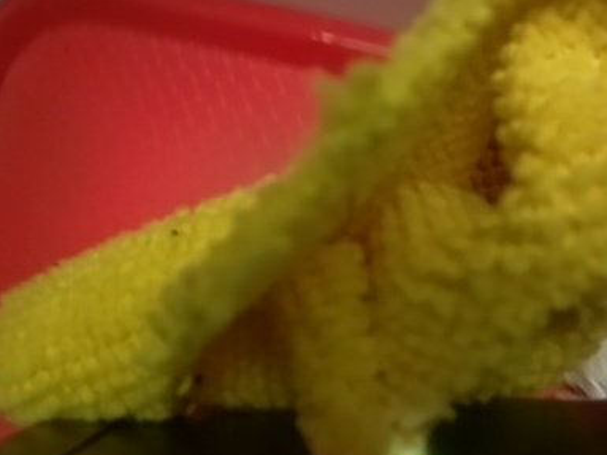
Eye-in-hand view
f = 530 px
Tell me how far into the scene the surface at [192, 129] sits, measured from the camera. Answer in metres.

Approximately 0.236 metres.

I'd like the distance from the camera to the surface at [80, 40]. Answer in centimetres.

Approximately 24.8 centimetres.

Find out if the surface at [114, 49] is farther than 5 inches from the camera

Yes.

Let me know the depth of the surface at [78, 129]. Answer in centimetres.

Approximately 24.3 centimetres.

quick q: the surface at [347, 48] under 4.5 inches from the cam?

No.

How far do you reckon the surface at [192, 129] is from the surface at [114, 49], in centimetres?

Approximately 5.3 centimetres.

